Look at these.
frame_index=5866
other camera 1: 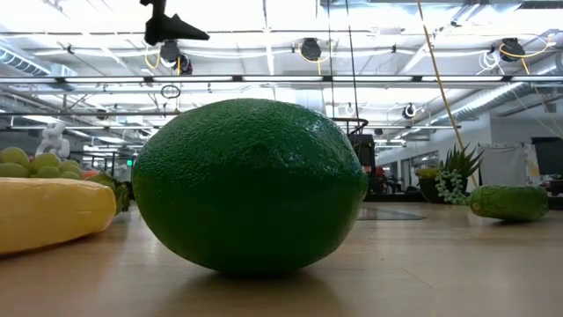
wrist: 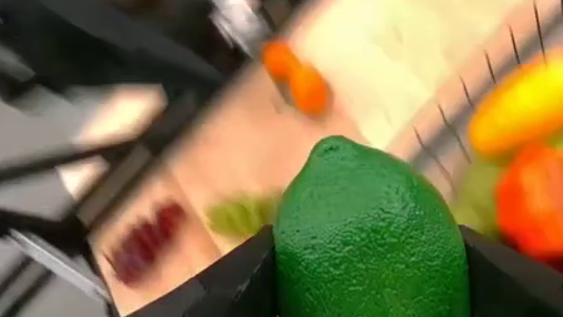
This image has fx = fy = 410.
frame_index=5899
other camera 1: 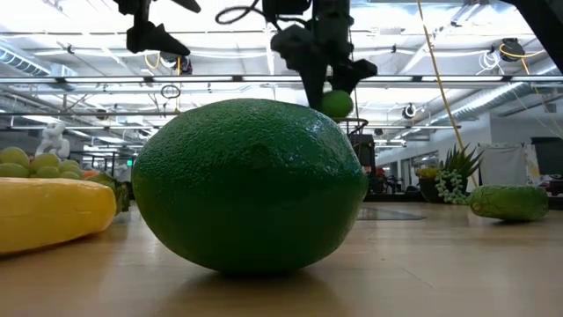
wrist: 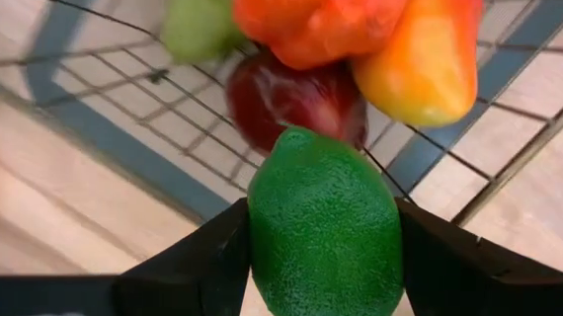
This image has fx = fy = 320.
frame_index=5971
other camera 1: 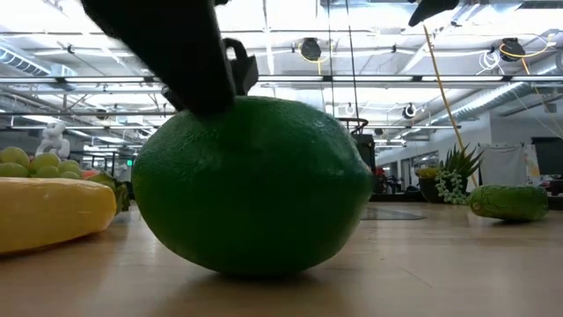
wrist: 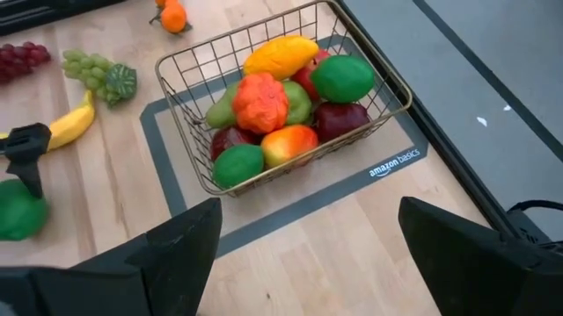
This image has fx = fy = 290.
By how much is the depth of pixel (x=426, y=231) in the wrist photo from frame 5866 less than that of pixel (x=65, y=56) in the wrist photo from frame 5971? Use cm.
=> 38.6cm
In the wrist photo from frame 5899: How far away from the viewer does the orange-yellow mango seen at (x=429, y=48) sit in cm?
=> about 13.2cm
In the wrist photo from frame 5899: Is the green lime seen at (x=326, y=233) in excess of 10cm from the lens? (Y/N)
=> N
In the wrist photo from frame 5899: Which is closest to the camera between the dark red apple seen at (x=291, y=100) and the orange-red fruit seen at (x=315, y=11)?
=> the orange-red fruit
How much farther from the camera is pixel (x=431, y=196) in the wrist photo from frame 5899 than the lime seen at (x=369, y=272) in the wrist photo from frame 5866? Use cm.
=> 17.2cm
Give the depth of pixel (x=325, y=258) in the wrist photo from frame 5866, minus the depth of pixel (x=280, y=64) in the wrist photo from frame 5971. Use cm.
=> -31.6cm
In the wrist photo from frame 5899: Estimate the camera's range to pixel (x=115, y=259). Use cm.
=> about 28.5cm
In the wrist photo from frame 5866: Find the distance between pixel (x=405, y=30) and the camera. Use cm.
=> about 50.4cm
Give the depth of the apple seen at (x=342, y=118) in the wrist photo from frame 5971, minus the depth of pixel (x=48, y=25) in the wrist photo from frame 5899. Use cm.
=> 18.7cm
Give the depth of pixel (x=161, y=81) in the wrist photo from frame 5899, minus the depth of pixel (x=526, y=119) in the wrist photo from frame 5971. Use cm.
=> -121.0cm
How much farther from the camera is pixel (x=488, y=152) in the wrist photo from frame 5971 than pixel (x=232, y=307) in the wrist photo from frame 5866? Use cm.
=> 130.7cm
